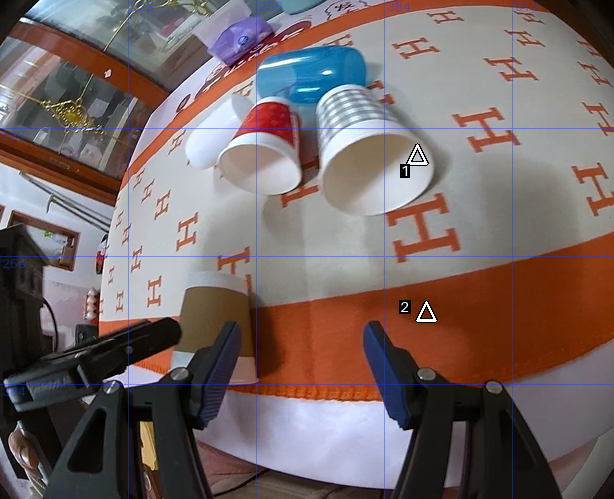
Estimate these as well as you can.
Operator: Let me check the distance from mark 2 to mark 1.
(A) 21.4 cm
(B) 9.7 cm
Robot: B
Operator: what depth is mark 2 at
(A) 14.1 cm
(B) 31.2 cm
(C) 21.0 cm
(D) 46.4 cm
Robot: A
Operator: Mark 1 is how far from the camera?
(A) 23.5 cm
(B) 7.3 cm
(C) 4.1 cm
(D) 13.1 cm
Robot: D
